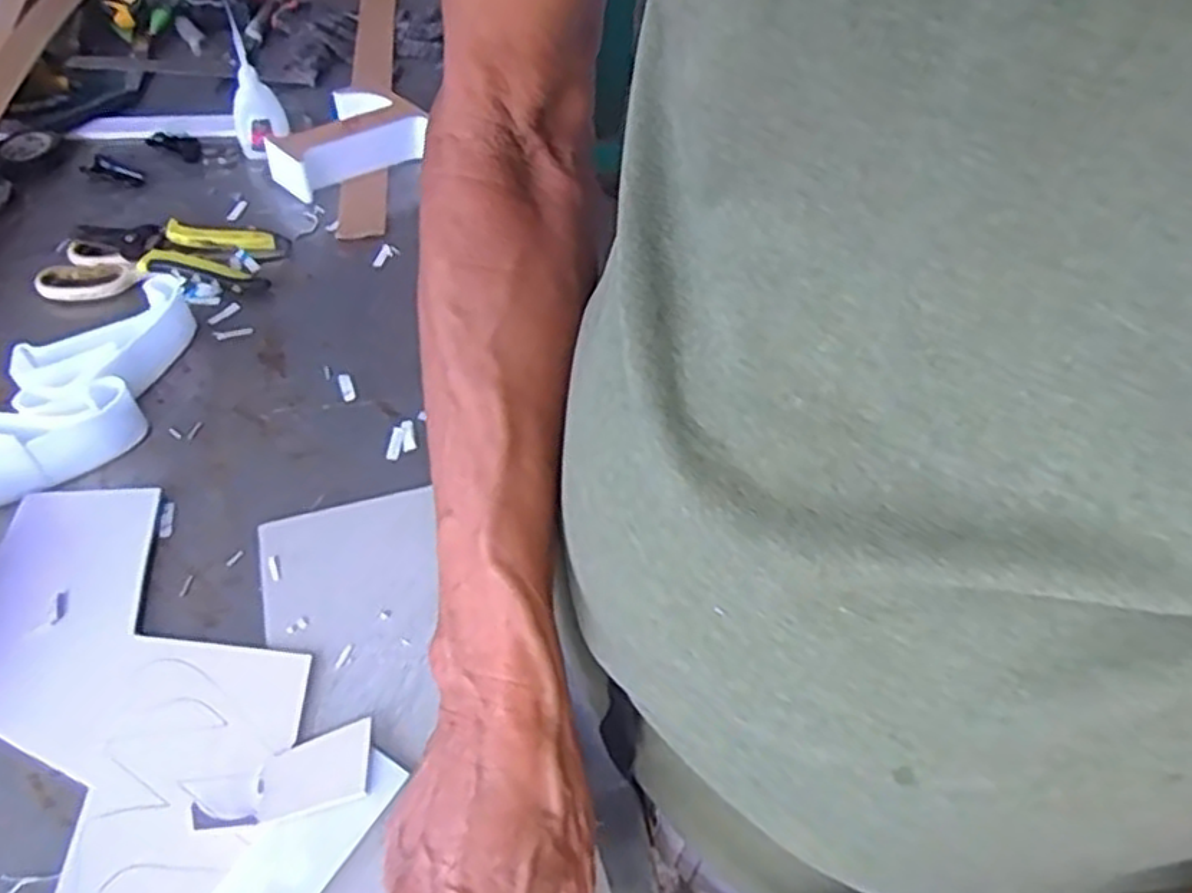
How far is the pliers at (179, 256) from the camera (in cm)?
72.0
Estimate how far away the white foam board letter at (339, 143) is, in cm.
78.7
